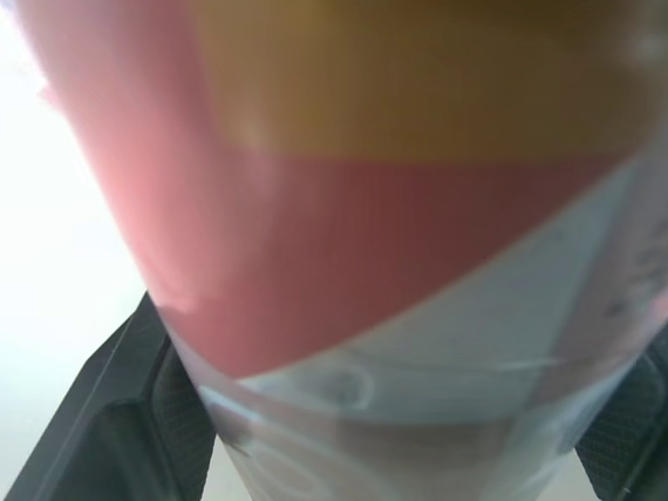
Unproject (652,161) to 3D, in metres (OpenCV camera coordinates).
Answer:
(0.031, -0.009, 0.044)

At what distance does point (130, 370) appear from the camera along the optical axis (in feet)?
0.202

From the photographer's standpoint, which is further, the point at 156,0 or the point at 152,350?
the point at 152,350

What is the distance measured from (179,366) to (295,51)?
0.151 ft

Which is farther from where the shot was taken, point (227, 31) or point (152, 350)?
point (152, 350)

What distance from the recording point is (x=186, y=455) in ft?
0.220

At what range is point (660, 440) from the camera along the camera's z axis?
59 millimetres

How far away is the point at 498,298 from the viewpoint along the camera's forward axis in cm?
4.8

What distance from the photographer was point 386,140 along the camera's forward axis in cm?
4.1

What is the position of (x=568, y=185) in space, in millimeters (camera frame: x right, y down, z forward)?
(22, -6, 43)

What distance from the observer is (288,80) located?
0.131 ft

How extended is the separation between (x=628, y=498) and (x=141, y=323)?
7.3 centimetres

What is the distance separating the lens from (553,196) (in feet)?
0.143

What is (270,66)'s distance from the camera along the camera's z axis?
4.0cm

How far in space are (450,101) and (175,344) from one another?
0.155 feet

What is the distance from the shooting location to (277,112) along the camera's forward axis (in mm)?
41

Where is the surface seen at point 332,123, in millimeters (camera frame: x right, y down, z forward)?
(0, -11, 41)

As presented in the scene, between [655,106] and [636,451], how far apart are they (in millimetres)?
46
